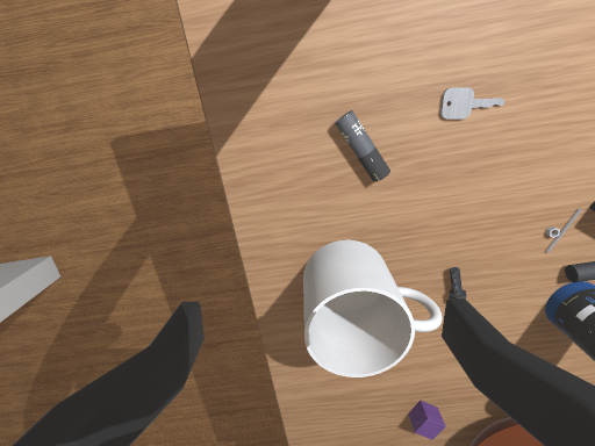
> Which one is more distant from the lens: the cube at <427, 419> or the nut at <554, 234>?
cube
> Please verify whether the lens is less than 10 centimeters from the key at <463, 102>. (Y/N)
N.
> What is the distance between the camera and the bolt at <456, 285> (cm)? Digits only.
34.5
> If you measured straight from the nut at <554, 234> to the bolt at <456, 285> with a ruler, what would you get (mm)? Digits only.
109
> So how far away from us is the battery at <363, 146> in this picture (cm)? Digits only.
28.8
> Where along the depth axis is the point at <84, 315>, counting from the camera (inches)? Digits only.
50.9
